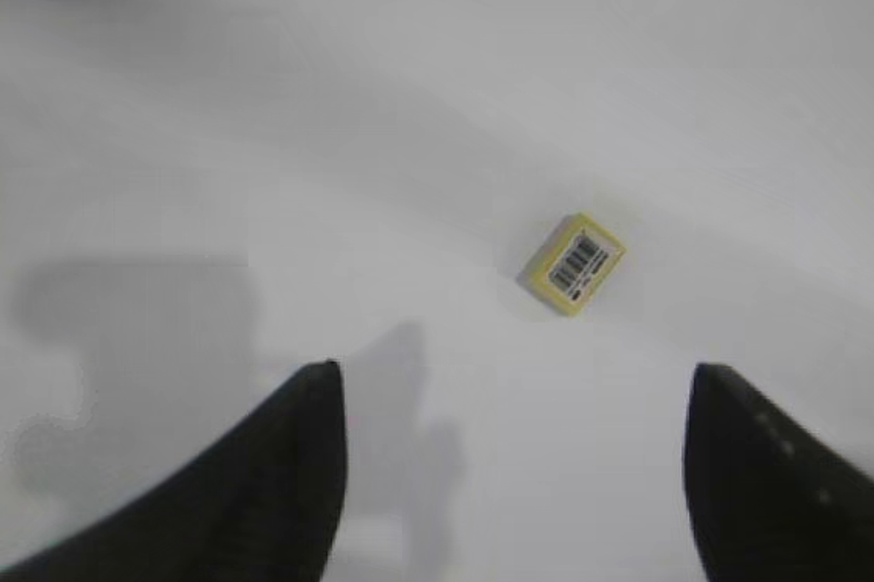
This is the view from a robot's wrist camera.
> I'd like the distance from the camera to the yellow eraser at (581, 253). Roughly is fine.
It's roughly 26 centimetres from the lens.
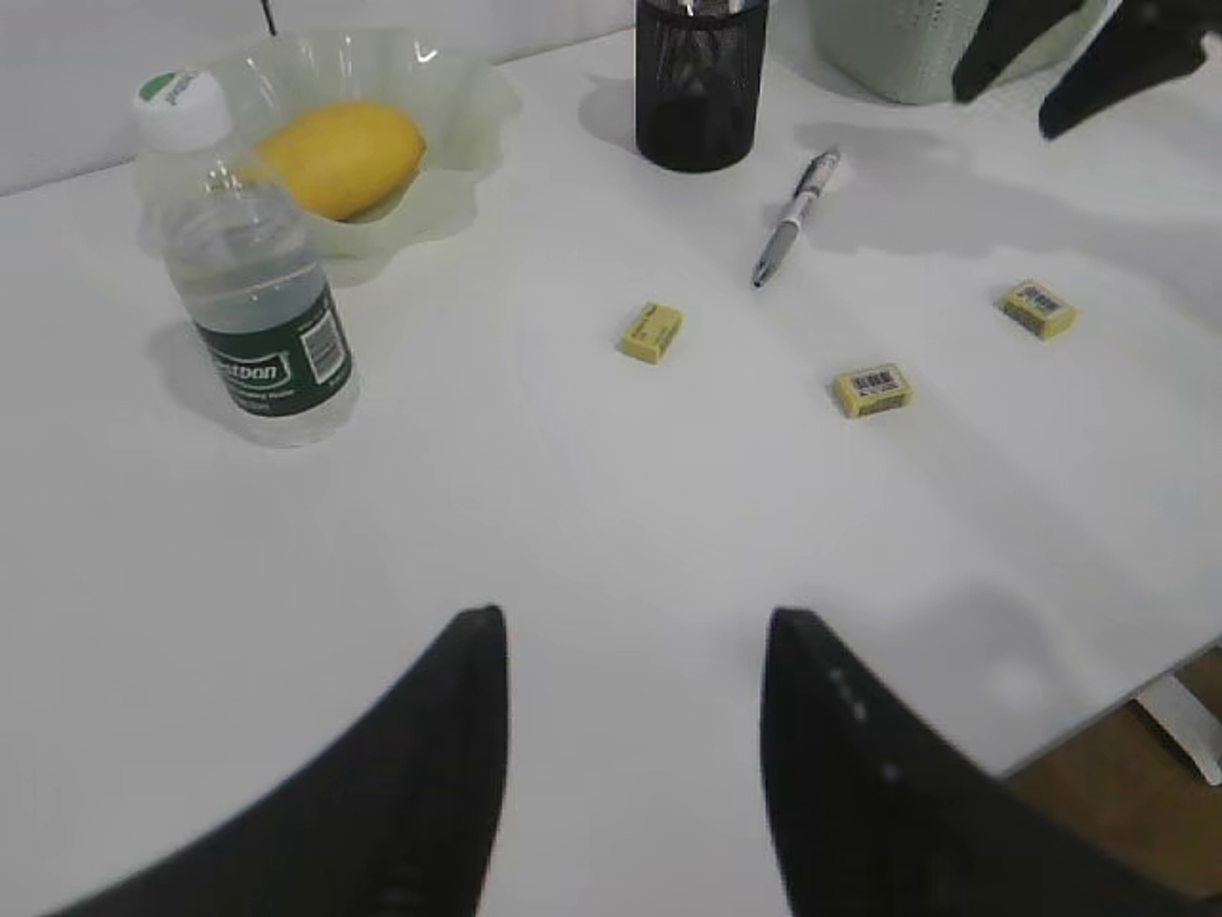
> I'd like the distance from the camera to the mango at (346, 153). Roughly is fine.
It's roughly 53 centimetres from the lens.
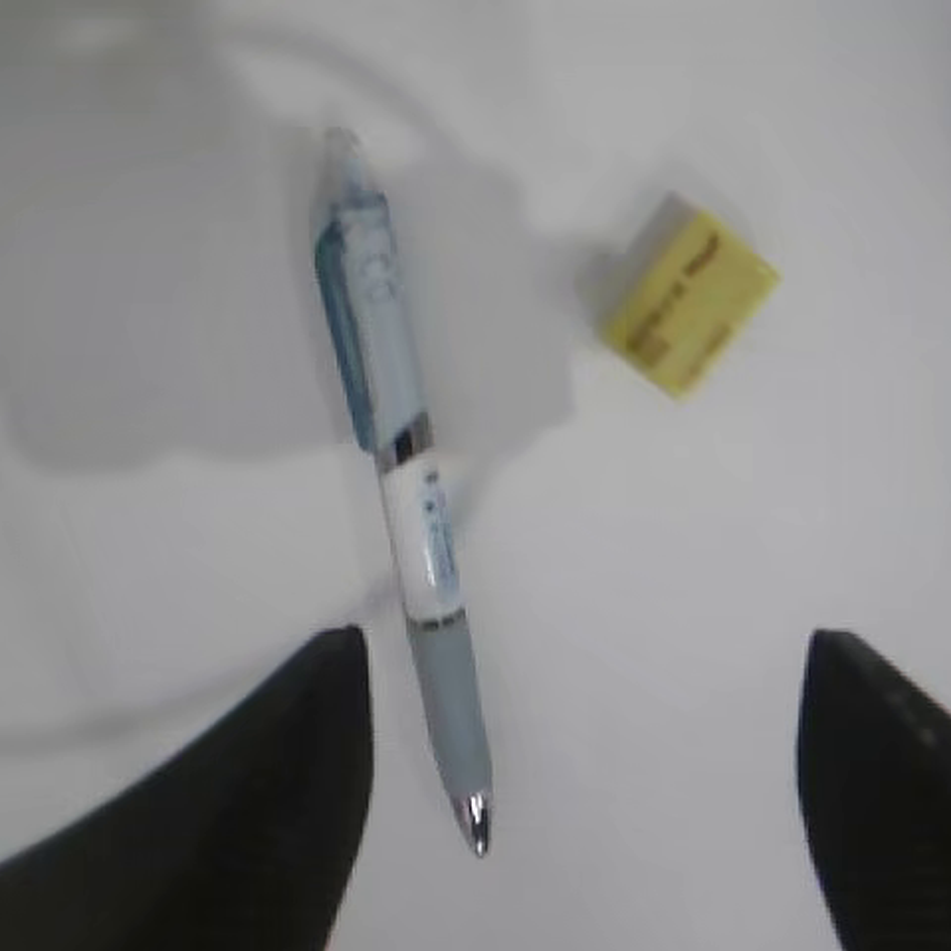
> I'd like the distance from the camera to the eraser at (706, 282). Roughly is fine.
It's roughly 18 centimetres from the lens.
